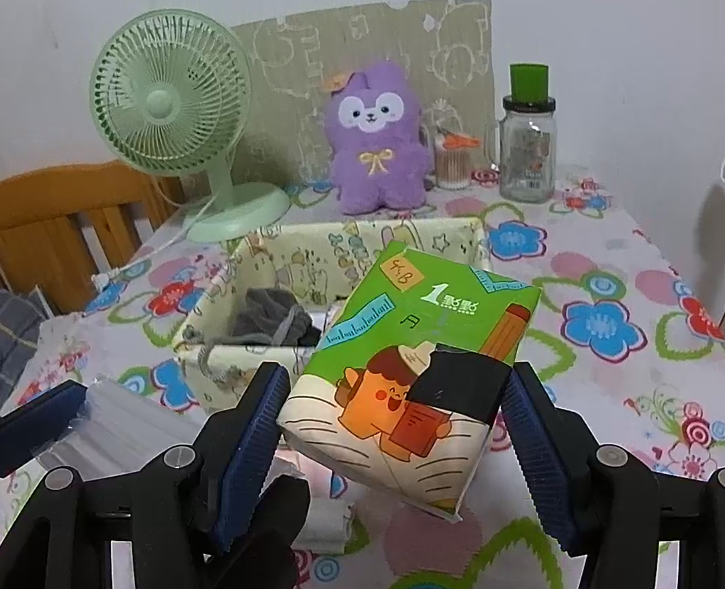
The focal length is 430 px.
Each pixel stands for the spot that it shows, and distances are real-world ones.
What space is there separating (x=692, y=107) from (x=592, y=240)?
16.26 inches

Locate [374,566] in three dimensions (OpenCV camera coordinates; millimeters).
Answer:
(4, 159, 217)

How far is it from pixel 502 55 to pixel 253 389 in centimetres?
63.9

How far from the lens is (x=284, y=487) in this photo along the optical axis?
103 mm

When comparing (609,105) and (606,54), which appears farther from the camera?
(609,105)

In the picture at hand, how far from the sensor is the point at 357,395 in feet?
0.362

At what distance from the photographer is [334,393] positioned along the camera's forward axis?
112 mm

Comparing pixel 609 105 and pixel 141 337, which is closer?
pixel 141 337

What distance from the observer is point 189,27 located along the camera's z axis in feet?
1.287

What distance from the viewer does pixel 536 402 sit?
0.095m

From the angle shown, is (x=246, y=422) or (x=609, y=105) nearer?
(x=246, y=422)

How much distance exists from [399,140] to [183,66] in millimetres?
294

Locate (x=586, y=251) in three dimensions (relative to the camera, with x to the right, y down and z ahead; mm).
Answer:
(250, -46, 438)

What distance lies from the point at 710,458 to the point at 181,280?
0.567 m

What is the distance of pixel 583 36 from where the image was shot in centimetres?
51.6

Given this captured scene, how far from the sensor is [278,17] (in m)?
0.556

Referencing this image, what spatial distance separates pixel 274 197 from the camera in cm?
62.9

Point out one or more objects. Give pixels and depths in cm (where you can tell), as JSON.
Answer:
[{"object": "clear pouch", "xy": [117, 426]}, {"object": "table", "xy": [703, 400], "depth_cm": 25.2}]
